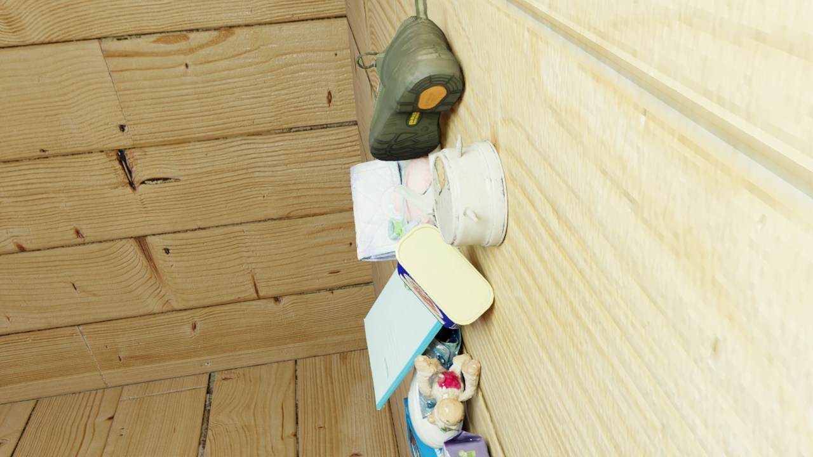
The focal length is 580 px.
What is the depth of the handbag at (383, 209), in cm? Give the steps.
Edges: (378, 160), (376, 261)
Actual size ≈ 16.3 cm
Size in the image = √((378 − 376)² + (261 − 160)²) = 101 px
Distance from the camera = focal length × actual size / size in the image = 580 × 16.3 / 101 = 93.6 cm
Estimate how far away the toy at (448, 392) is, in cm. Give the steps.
Edges: (458, 354), (458, 429)
Actual size ≈ 9.7 cm
Size in the image = 429 − 354 = 75 px
Distance from the camera = focal length × actual size / size in the image = 580 × 9.7 / 75 = 75.0 cm
